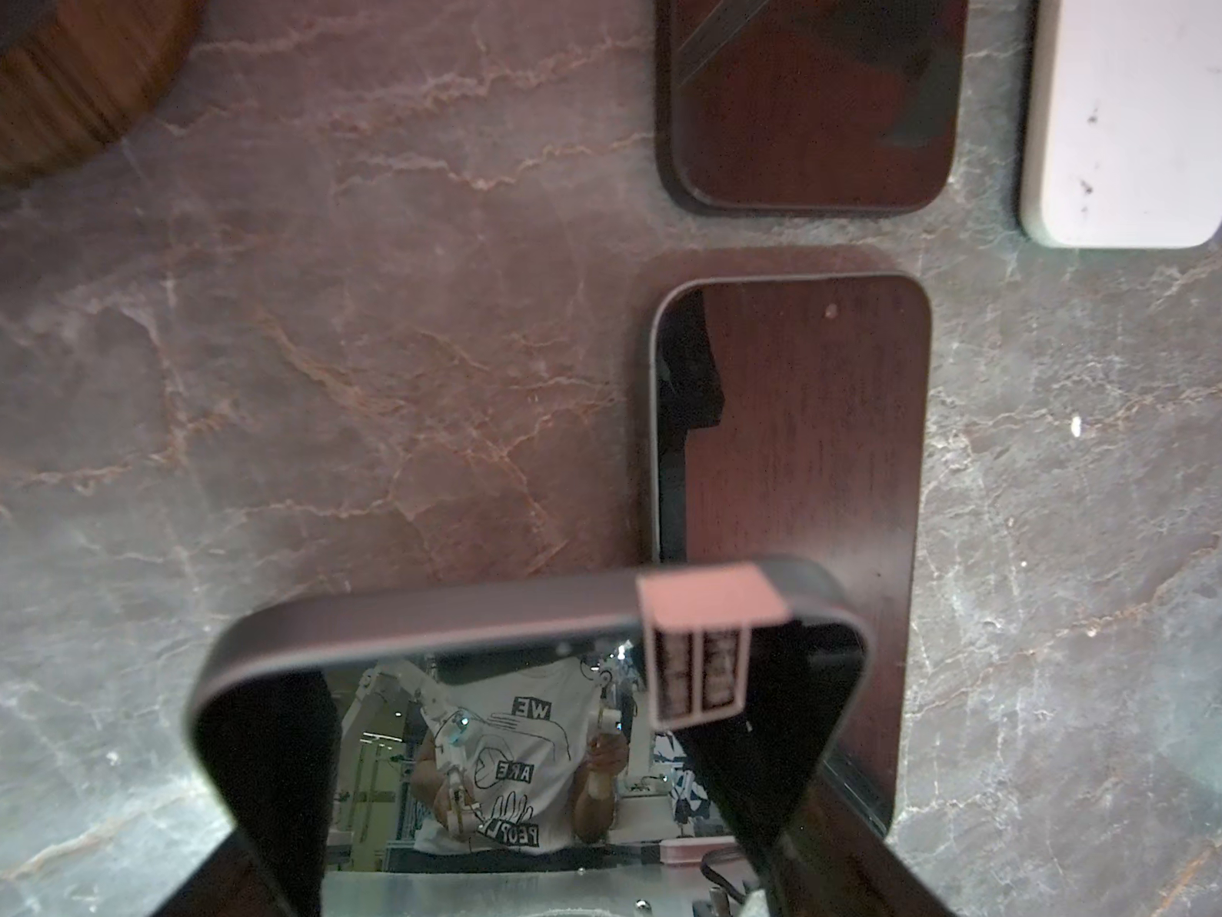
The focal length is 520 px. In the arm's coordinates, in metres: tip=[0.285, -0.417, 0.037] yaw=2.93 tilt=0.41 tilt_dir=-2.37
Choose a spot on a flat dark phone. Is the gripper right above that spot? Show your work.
Flat dark phone: at (793, 478)
Going straight down, the gripper lands at: (511, 677)
Gap right in the image: about 0.065 m
Gap up in the image: about 0.042 m
Image right, in the arm's axes = (cos(yaw), sin(yaw)) = (cos(2.93), sin(2.93)) = (-0.978, 0.210)
Image up, in the arm's axes = (-sin(yaw), cos(yaw)) = (-0.210, -0.978)
Move = gap right * image right + gap up * image up = 0.065 * (-0.978, 0.210) + 0.042 * (-0.210, -0.978) = (-0.072, -0.027) m
New position = tip + move = (0.285, -0.417) + (-0.072, -0.027) = (0.213, -0.444) m
Distance to move = sqrt((-0.072)^2 + (-0.027)^2) = 0.077 m
Lined up (within 0.02 m)? 0.077 >= 0.02, so no
